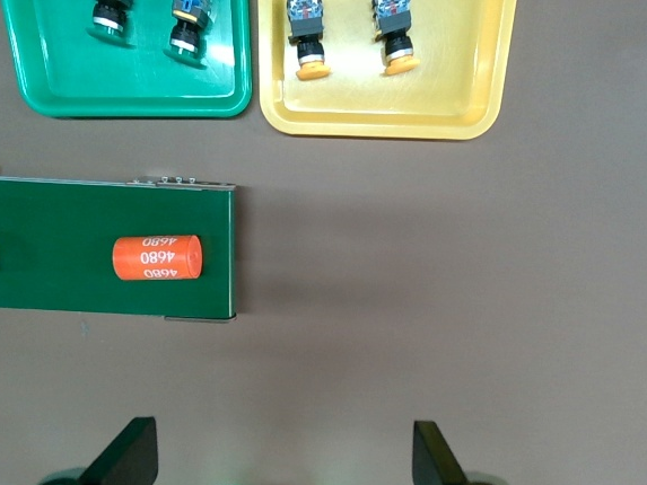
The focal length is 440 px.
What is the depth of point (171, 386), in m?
0.622
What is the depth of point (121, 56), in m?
0.484
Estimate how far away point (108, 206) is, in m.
0.469
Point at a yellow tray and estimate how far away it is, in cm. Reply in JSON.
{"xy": [382, 107], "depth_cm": 50.3}
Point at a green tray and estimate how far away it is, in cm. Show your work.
Position in the image: (123, 97)
Opposite edges: (12, 58), (250, 58)
Size in pixels = 250 - 12 = 238 px
Physical size ≈ 25.2 cm
Depth = focal length × physical size / size in pixels = 440 × 25.2 / 238 = 46.6 cm
